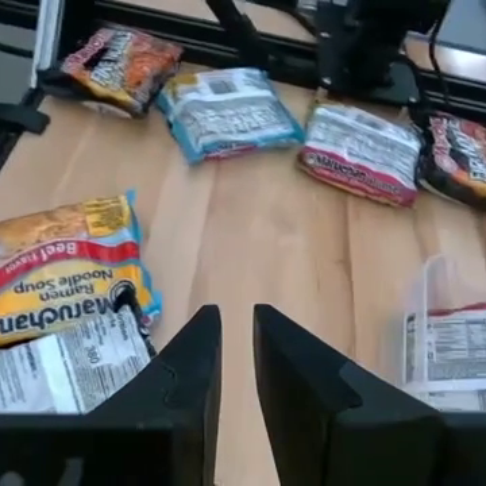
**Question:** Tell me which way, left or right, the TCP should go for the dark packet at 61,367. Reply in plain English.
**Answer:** Left, I think.

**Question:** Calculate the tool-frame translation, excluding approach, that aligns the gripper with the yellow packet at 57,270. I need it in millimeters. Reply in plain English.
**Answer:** You'd move 114 mm to the left and 70 mm down.

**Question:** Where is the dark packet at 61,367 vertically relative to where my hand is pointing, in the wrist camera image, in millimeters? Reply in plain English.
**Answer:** It's 103 mm down.

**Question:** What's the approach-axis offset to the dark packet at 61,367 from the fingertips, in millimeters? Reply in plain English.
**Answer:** About 123 mm along the axis.

